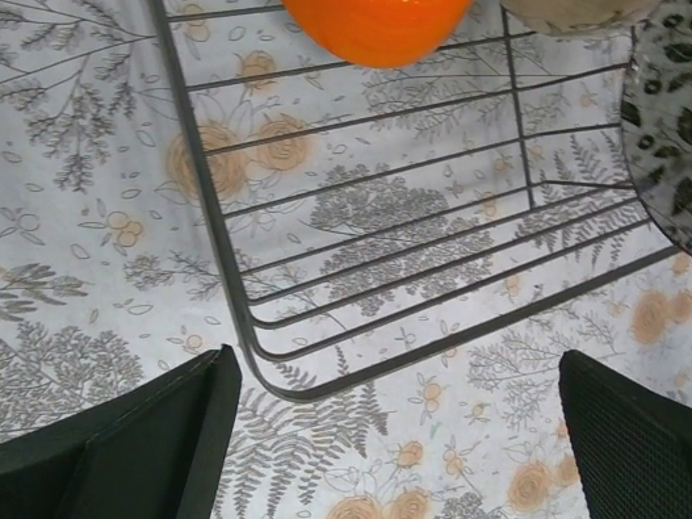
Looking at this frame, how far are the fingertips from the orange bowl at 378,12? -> About 18.0 centimeters
